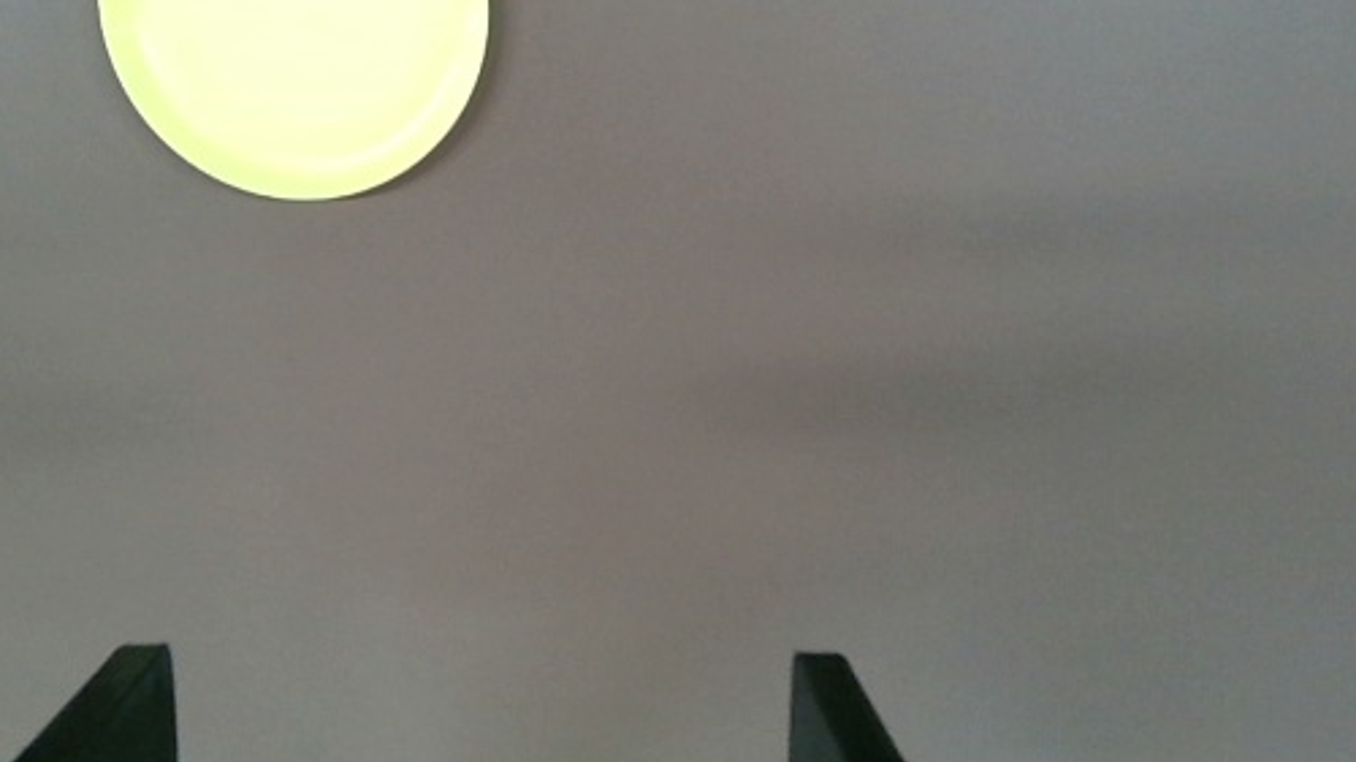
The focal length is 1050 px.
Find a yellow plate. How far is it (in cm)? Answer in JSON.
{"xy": [294, 1], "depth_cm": 50.9}
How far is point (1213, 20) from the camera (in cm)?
52.6
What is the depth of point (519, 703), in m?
0.627
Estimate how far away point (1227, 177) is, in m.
0.549
